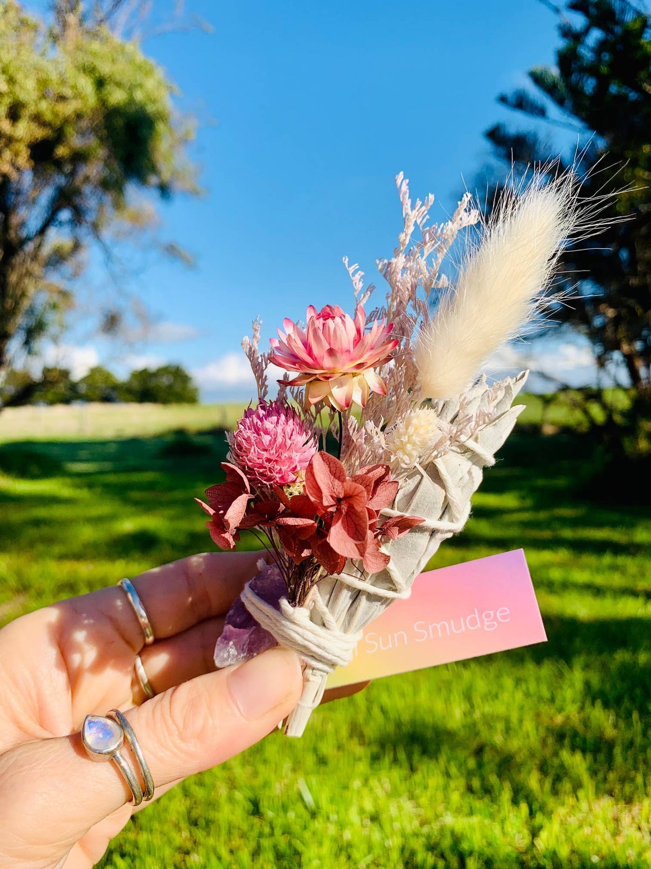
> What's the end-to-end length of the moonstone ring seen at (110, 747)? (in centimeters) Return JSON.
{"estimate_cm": 2.2}
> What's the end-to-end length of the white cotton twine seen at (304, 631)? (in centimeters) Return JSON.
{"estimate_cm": 2.9}
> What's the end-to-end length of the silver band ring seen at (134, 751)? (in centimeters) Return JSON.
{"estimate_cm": 2.0}
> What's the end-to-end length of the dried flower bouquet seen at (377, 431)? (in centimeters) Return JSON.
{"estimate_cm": 12.5}
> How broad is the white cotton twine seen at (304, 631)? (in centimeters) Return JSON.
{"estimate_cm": 1.3}
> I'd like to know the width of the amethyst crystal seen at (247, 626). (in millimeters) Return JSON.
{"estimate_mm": 14}
